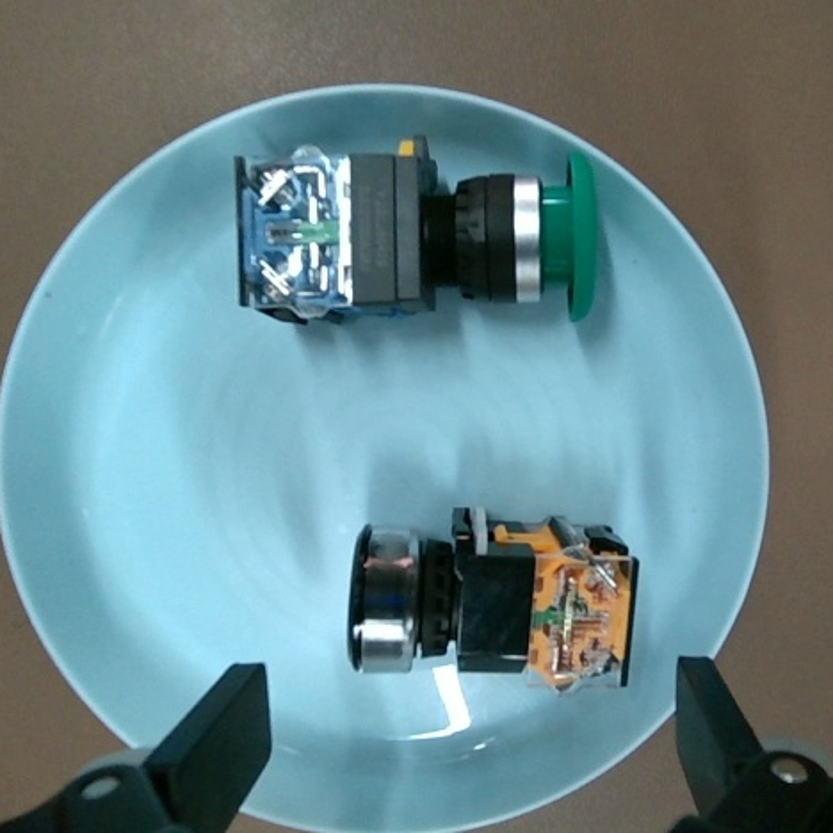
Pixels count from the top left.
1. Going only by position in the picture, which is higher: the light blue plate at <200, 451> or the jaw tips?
The light blue plate at <200, 451> is higher in the picture.
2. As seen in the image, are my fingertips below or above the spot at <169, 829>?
In the image, the fingertips are above the spot at <169, 829>.
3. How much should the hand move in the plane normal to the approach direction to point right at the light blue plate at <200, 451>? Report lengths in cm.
The planar move that aligns the end effector with the light blue plate at <200, 451> is 7.3 cm to the left and 5.1 cm up.
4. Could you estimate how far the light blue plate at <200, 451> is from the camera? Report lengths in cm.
Measured from the camera, the light blue plate at <200, 451> is 17.9 cm away.
